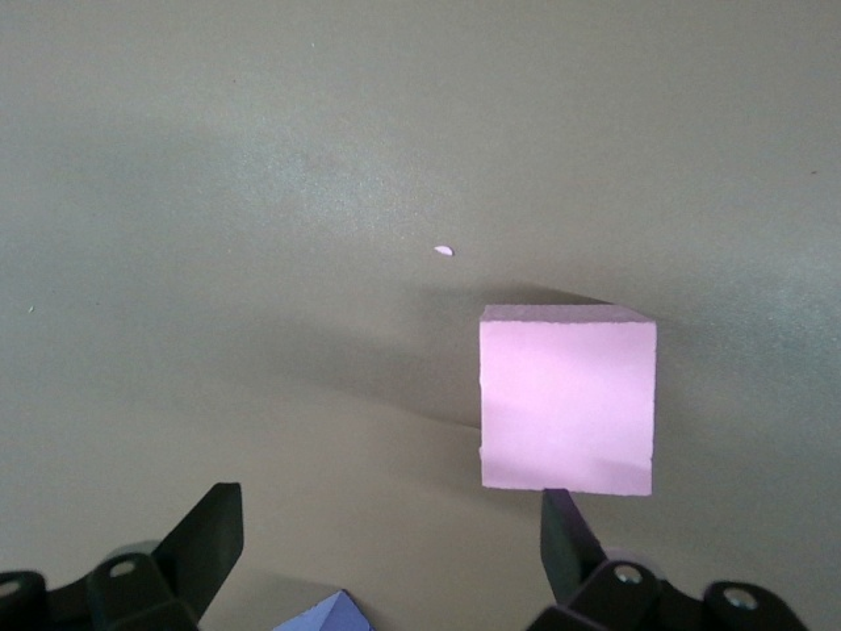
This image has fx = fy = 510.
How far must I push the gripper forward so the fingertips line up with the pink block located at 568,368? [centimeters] 1.5 centimeters.
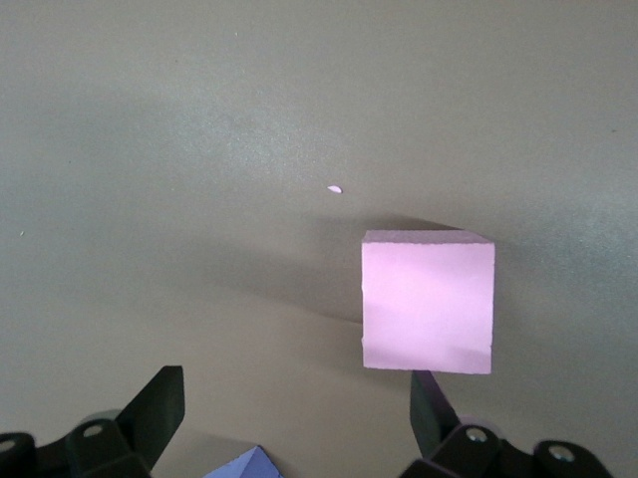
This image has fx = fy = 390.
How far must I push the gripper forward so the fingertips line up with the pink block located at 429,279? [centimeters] 1.7 centimeters.
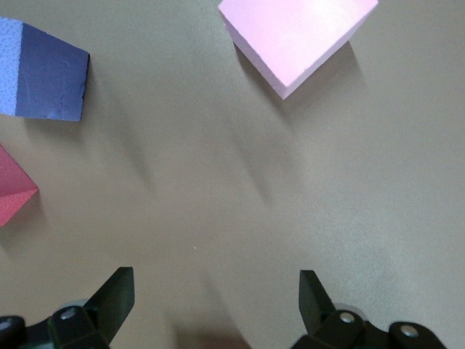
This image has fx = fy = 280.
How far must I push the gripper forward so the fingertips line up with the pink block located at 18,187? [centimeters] 8.3 centimeters.
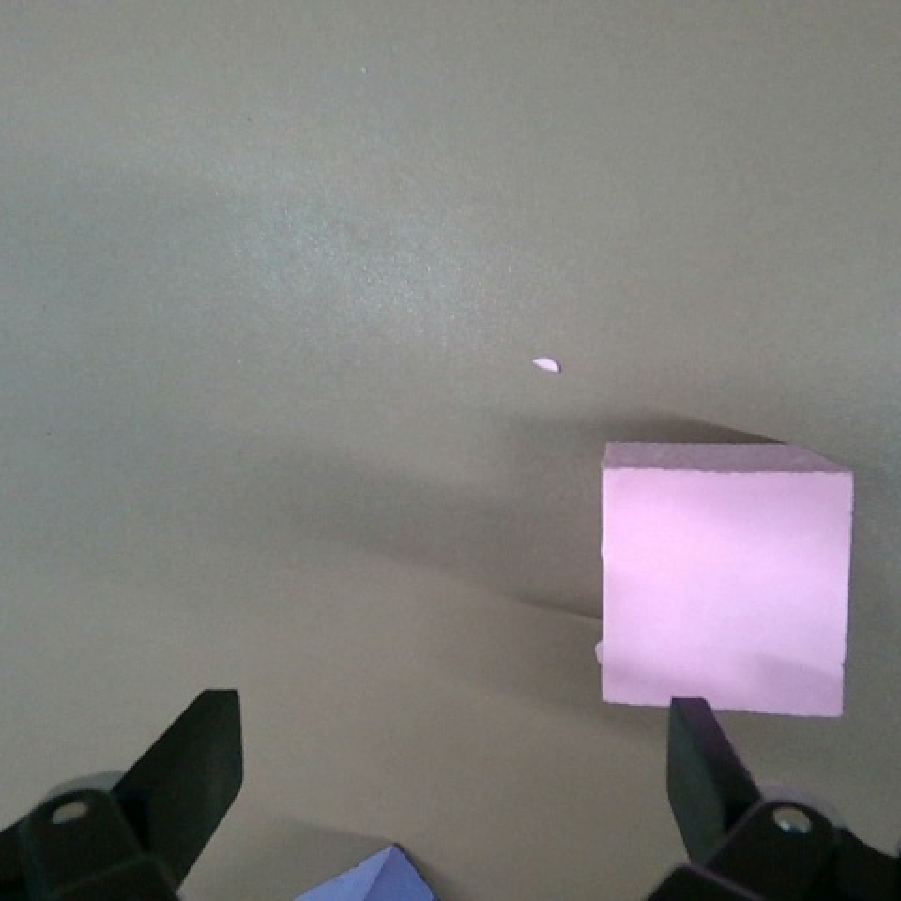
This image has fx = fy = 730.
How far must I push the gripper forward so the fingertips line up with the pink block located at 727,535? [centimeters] 1.7 centimeters.
